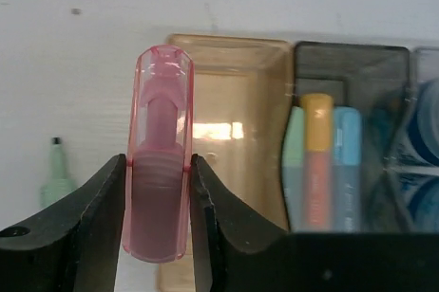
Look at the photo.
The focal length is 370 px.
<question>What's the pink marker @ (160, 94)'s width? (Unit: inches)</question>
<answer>1.0 inches</answer>
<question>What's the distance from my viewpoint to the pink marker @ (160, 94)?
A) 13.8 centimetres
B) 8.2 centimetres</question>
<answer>A)</answer>
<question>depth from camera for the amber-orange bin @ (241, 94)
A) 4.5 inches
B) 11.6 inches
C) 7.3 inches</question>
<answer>B)</answer>
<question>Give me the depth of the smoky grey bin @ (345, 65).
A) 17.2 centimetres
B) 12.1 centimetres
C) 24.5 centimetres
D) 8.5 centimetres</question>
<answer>C)</answer>
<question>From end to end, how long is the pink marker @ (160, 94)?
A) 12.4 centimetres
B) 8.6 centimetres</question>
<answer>B)</answer>
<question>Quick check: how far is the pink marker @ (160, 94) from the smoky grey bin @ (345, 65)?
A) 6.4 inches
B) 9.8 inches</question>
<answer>A)</answer>
